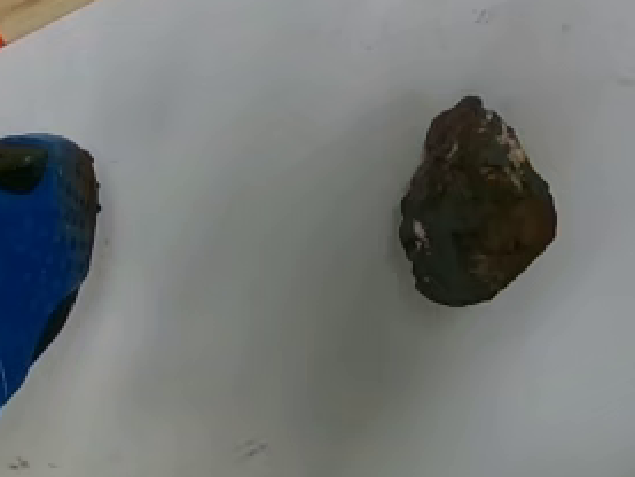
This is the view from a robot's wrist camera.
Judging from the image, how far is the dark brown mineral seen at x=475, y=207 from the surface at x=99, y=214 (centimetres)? 5.5 centimetres
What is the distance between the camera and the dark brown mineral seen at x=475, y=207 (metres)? 0.112 metres
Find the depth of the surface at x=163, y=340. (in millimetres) 143 millimetres
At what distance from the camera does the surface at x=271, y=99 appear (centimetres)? 12.6 centimetres
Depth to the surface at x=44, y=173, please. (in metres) 0.102 metres
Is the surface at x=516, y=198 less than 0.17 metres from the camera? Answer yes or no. yes
